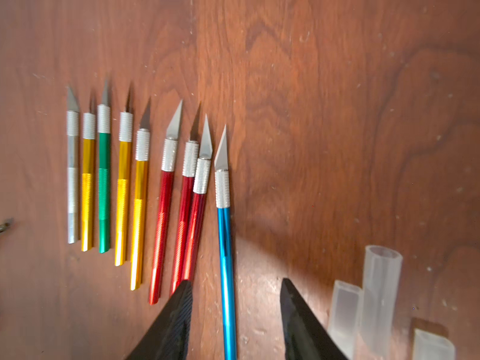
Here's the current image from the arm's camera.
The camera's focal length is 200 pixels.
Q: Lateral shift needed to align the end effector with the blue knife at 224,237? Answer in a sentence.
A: Taken left-right from the claw, the blue knife at 224,237 is located 8 millimetres to the left.
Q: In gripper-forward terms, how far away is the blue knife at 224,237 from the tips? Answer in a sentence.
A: Ignoring sideways offset, the blue knife at 224,237 is ahead of the fingertips along the gripper's axis by 31 millimetres.
